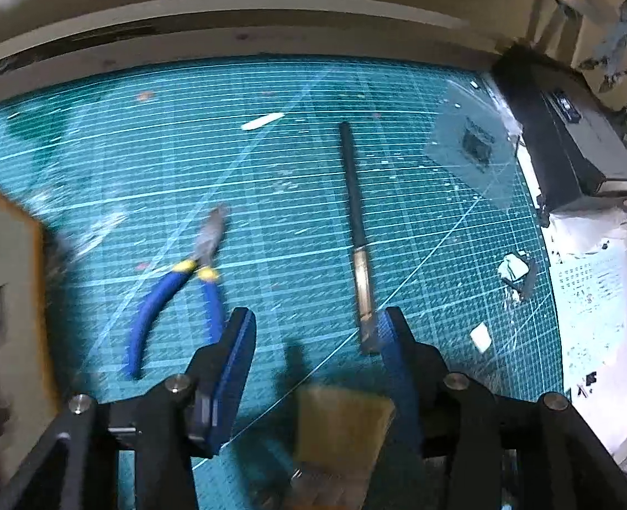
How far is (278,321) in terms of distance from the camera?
0.618 feet

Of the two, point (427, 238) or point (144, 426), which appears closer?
point (144, 426)

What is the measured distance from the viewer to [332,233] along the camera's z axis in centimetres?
20.7

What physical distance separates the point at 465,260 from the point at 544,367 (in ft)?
0.40

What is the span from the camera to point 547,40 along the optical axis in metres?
0.26

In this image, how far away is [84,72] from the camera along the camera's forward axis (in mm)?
192

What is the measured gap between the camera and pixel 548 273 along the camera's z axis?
0.24m

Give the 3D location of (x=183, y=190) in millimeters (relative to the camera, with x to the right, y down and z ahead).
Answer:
(-78, -38, 192)

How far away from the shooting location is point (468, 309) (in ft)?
0.71

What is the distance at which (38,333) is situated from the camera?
0.15 m

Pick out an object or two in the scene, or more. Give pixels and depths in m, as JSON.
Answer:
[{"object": "wooden brush", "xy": [336, 446], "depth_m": 0.162}, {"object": "dark file", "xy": [357, 231], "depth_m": 0.208}, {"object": "mat", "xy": [209, 148], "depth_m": 0.202}, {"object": "black box", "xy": [563, 148], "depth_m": 0.230}]

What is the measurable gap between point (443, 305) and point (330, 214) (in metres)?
0.10

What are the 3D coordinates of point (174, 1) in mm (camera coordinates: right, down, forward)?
(-111, -196, 196)

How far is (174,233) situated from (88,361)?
3.67 inches

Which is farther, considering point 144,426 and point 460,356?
point 460,356

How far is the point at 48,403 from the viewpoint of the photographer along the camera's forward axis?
0.14m

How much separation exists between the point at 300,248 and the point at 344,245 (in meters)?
0.03
